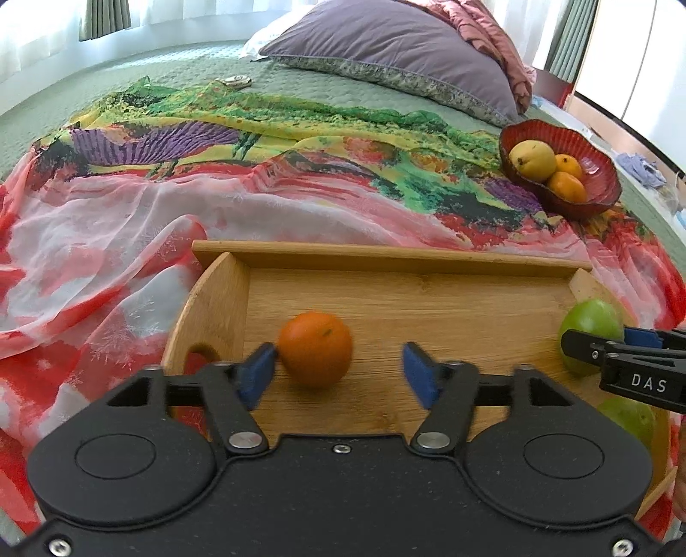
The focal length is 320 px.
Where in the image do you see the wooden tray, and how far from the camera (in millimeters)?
(386, 257), 223 millimeters

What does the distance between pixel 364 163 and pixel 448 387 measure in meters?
0.298

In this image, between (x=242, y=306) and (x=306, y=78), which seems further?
(x=306, y=78)

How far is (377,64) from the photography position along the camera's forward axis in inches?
24.83

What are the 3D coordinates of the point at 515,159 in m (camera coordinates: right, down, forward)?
(0.244, -0.155, 0.383)

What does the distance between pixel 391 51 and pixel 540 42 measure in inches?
45.00

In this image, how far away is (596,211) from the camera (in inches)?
13.17

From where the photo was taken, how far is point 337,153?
1.122ft

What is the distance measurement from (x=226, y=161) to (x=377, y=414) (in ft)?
0.941

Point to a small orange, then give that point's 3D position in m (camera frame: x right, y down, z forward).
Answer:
(315, 349), at (-0.012, 0.038, 0.147)

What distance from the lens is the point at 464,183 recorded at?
1.146 ft

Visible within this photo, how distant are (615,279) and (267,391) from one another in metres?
0.391

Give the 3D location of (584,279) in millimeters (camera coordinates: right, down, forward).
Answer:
(239, 10, 249)

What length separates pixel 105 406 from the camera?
60mm

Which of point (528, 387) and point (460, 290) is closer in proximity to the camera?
point (528, 387)

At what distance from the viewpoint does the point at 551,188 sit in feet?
1.218

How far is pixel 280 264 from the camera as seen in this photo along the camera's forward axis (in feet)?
0.709

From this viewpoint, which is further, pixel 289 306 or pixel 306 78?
pixel 306 78

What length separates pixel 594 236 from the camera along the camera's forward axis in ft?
1.131
